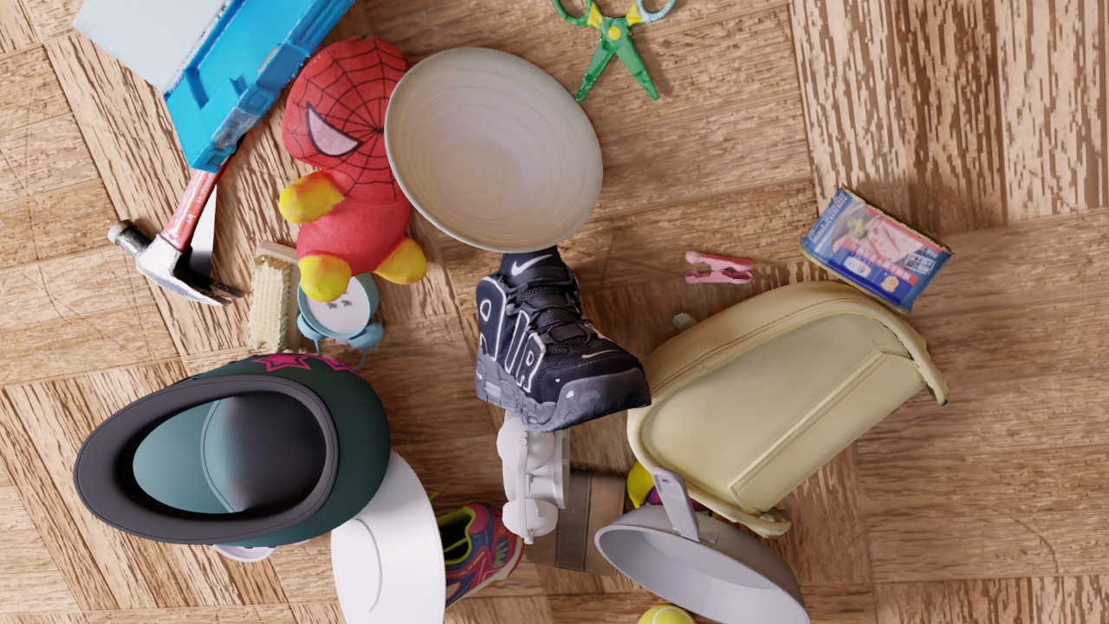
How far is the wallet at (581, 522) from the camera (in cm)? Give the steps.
Opposite edges: (584, 471), (569, 570)
Actual span ≈ 10.1 cm
Span in the image = √((584 − 569)² + (570 − 471)²) = 100 px
Focal length ≈ 800 px
Distance from the camera = focal length × actual span / span in the image = 800 × 10.1 / 100 = 80.8 cm
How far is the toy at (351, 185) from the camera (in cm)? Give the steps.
Opposite edges: (324, 48), (345, 292)
Actual span ≈ 20.3 cm
Span in the image = √((345 − 324)² + (292 − 48)²) = 245 px
Distance from the camera = focal length × actual span / span in the image = 800 × 20.3 / 245 = 66.3 cm
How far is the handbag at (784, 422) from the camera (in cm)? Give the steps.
Opposite edges: (648, 471), (868, 296)
Actual span ≈ 23.1 cm
Span in the image = √((868 − 648)² + (471 − 296)²) = 281 px
Distance from the camera = focal length × actual span / span in the image = 800 × 23.1 / 281 = 65.8 cm
